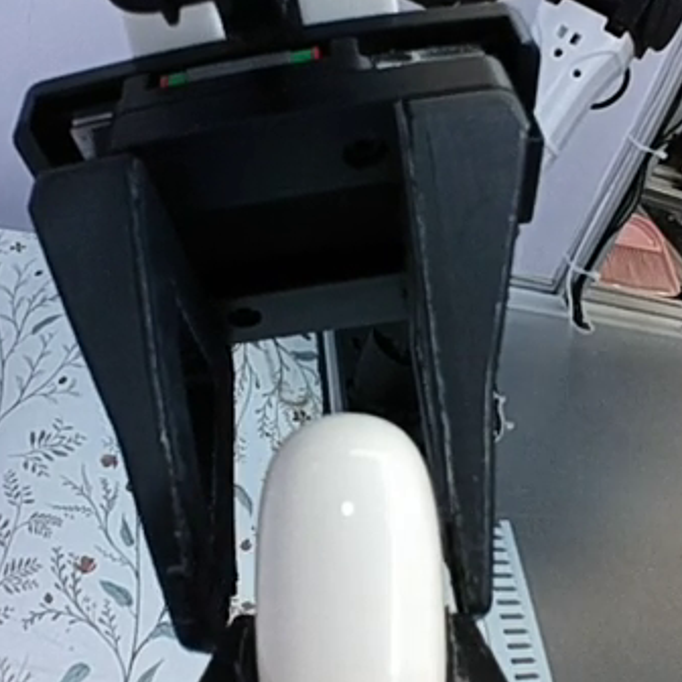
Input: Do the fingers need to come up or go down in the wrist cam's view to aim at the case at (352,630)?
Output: In the wrist camera image, pointing straight at the case at (352,630) requires the gripper to move up.
